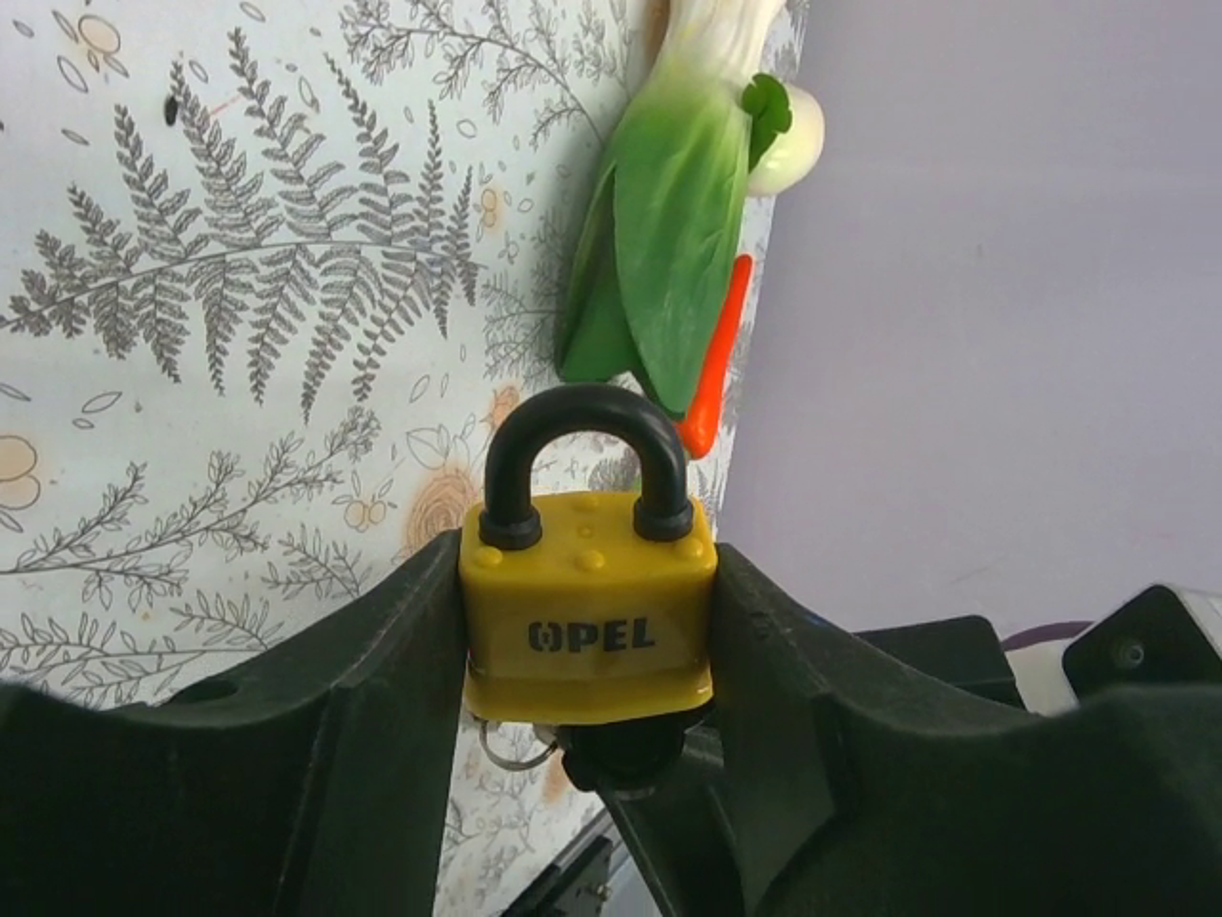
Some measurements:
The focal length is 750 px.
The distance from the camera to the black shackle @ column 617, row 411 is 11.5 cm.
Width-wise, the padlock @ column 587, row 587 comes in at 4.3 cm.
